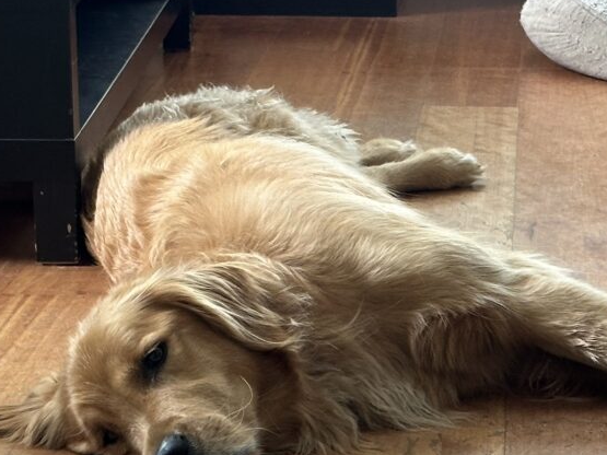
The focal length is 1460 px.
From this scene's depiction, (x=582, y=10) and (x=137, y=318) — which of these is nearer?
(x=137, y=318)

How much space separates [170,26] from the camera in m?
3.37

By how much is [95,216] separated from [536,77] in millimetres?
1485

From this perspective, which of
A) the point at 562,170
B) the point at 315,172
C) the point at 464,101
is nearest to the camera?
the point at 315,172

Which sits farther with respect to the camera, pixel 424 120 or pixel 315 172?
pixel 424 120

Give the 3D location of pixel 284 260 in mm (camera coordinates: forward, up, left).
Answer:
(1742, -40, 22)

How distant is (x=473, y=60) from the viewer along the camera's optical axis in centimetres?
358

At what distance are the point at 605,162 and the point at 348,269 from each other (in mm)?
1140

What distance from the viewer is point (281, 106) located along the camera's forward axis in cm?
252

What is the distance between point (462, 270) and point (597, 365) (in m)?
0.20

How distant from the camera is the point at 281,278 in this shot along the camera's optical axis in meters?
1.71

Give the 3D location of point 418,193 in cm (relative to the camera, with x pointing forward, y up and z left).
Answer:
(262, 6, -21)

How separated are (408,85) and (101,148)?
1123mm

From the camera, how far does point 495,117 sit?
3.08 metres

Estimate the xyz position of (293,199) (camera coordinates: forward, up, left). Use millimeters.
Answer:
(1839, 35, 12)

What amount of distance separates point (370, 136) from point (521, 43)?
0.94 m

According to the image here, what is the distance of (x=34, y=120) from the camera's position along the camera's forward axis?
2.31 m

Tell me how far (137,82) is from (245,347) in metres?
1.30

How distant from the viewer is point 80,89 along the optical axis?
2539mm

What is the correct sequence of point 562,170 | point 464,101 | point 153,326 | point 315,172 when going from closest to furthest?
point 153,326 → point 315,172 → point 562,170 → point 464,101

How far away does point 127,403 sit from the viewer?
1.57 metres

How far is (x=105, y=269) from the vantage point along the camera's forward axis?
213 cm

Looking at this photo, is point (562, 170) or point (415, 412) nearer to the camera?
point (415, 412)
